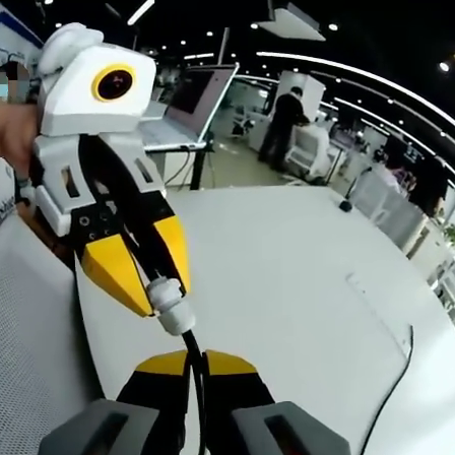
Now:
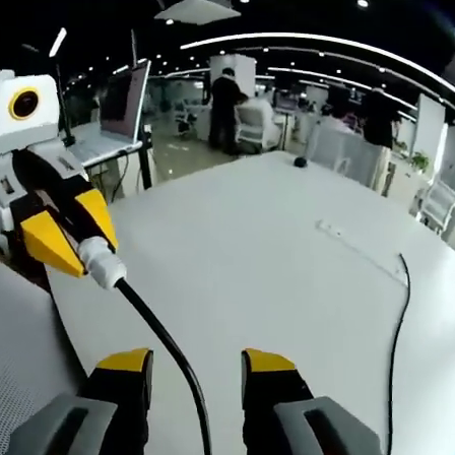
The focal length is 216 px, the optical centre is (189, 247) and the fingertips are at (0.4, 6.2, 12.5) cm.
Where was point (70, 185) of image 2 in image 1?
[148, 203]
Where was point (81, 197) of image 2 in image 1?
[160, 224]
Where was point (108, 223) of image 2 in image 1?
[183, 263]
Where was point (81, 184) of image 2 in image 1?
[160, 204]
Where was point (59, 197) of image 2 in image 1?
[133, 217]
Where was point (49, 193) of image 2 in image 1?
[119, 206]
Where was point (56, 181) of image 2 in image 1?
[131, 193]
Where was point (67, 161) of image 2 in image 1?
[146, 168]
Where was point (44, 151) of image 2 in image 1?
[119, 146]
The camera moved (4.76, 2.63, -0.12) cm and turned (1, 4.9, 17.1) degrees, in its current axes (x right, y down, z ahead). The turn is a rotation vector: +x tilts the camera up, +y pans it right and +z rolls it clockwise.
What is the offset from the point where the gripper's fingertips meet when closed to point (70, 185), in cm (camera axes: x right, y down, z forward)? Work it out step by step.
Same point in image 1: (148, 203)
Lens distortion: too large to triangulate
Depth by eye: about 13.6 cm
Right of the camera: about -8.7 cm
Down from the camera: about -4.5 cm
Offset = (right, down, depth) - fingertips = (-8.7, -4.5, 13.6) - (0.4, 6.2, 12.5) = (-9.1, -10.7, 1.1) cm
Would closing now pinch that exact spot? no
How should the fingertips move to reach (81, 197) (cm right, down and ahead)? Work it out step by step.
Same point in image 1: (160, 224)
Lens distortion: too large to triangulate
Depth by eye: about 13.3 cm
Right of the camera: about -7.5 cm
Down from the camera: about -3.4 cm
Offset = (right, down, depth) - fingertips = (-7.5, -3.4, 13.3) - (0.4, 6.2, 12.5) = (-7.9, -9.6, 0.8) cm
Would closing now pinch that exact spot? no
